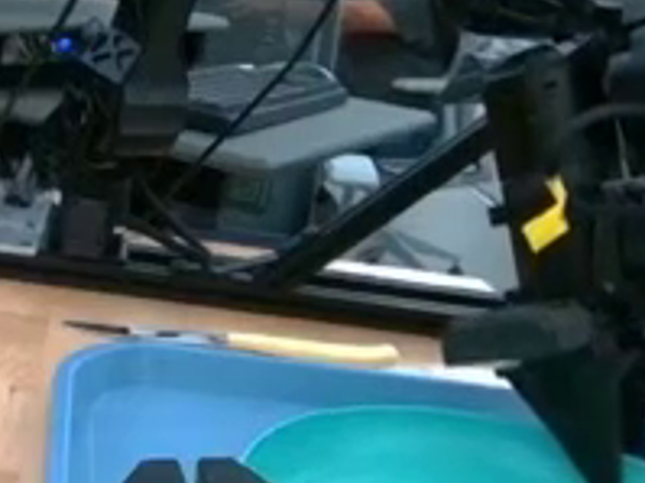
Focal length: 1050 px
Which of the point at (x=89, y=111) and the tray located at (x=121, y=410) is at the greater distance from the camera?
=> the point at (x=89, y=111)
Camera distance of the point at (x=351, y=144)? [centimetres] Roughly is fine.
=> 123cm
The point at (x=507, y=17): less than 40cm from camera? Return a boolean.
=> false
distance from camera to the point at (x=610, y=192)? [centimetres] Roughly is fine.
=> 51cm
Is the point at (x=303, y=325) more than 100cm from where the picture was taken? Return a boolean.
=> false
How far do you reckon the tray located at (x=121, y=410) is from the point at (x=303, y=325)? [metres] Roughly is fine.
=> 0.23m
